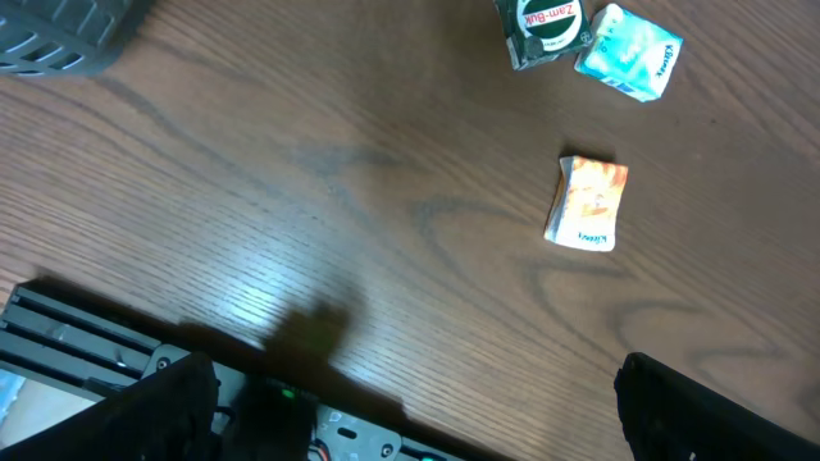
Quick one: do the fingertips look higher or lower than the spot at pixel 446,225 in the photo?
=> Lower
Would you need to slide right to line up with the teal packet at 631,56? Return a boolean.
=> True
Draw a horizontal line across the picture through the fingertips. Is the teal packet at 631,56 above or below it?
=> Above
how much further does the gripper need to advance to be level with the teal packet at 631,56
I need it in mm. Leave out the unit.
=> 295
